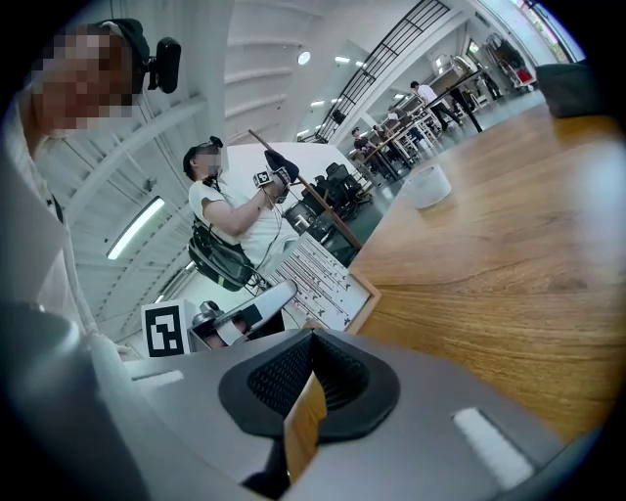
[request] What distance separates the spot at x=439, y=168 from the camera?
Options: 12.6 cm | 47.4 cm | 24.5 cm
[reply] 24.5 cm
[request] Tell me the distance between the camera and the spot at x=316, y=232.
Options: 141.7 cm | 228.5 cm
[reply] 141.7 cm
[request] Range to the spot at x=189, y=204?
Options: 239.5 cm | 123.0 cm | 908.7 cm | 466.5 cm
[reply] 239.5 cm
[request] How far off is the spot at x=189, y=204 from the spot at x=439, y=168?
Options: 361.2 cm | 1410.8 cm | 182.8 cm | 713.9 cm
[reply] 361.2 cm
[request] the depth at the spot at x=284, y=292?
Options: 17.5 cm | 11.7 cm | 7.8 cm | 26.2 cm
[reply] 17.5 cm
[request] So how far away from us is the spot at x=284, y=259 in this picture?
Options: 4.3 cm | 9.4 cm | 43.9 cm | 20.3 cm
[reply] 20.3 cm
[request] Need the closer of the spot at x=398, y=231 and the spot at x=414, y=312 to the camera.
Options: the spot at x=414, y=312 | the spot at x=398, y=231
[reply] the spot at x=414, y=312
[request] Not the pixel distance, the real one: how far is the spot at x=284, y=259 from the spot at x=316, y=232?
Options: 123.4 cm | 72.8 cm
[reply] 123.4 cm
